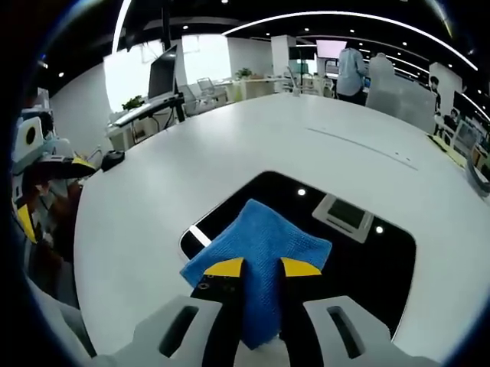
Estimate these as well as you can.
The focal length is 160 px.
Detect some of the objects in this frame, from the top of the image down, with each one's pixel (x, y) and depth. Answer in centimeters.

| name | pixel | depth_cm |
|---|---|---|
| black monitor | [295, 53] | 274.7 |
| green potted plant | [244, 73] | 342.8 |
| black monitor | [161, 79] | 53.6 |
| white desk | [249, 89] | 337.5 |
| office chair | [209, 90] | 332.7 |
| green potted plant | [138, 101] | 178.2 |
| white desk | [120, 130] | 127.7 |
| black glass scale | [370, 261] | 11.3 |

